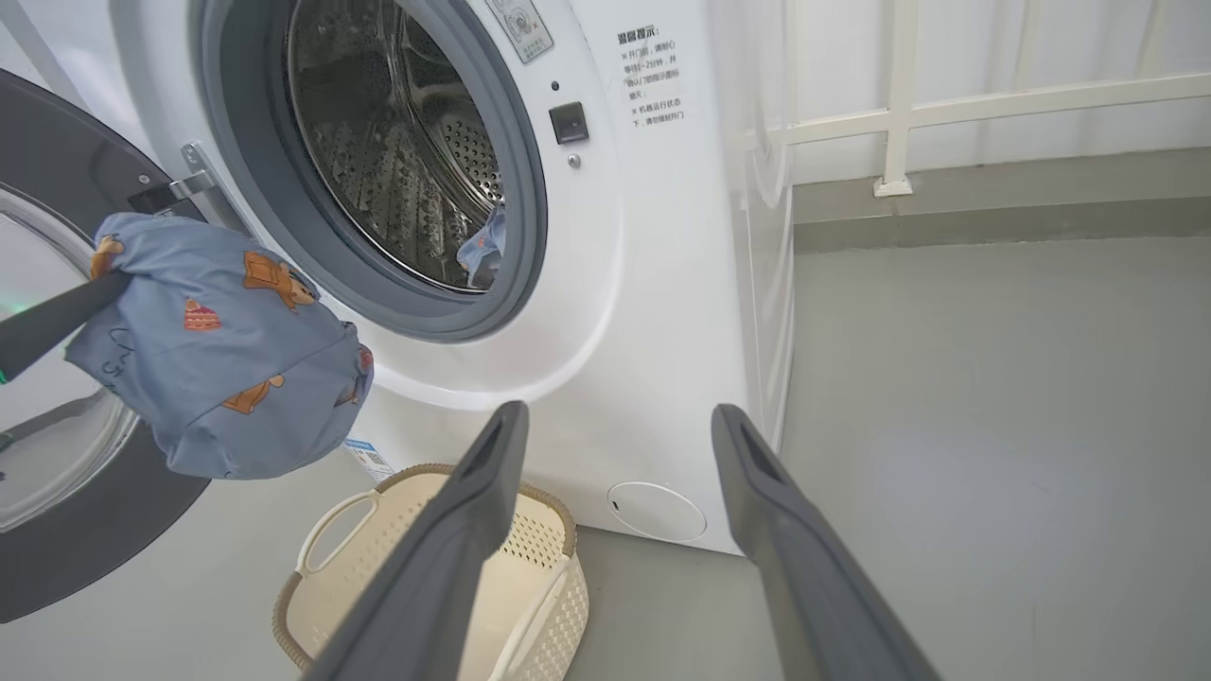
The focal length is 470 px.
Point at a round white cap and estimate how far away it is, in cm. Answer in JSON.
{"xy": [658, 512], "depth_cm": 50.4}
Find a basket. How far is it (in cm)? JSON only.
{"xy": [530, 556], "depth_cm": 58.9}
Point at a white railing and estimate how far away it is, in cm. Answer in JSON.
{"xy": [949, 110], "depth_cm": 87.8}
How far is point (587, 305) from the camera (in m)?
0.38
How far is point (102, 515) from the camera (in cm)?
40.7
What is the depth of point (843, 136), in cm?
95.9
